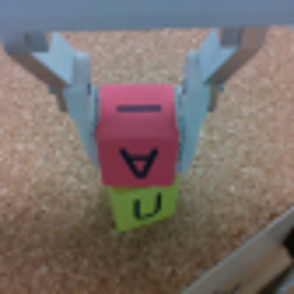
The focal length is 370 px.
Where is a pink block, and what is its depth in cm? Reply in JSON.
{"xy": [138, 134], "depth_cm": 16.0}
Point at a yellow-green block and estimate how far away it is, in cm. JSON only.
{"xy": [131, 208], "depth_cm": 18.8}
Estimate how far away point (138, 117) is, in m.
0.166
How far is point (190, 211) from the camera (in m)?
0.211
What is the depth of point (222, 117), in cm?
26.4
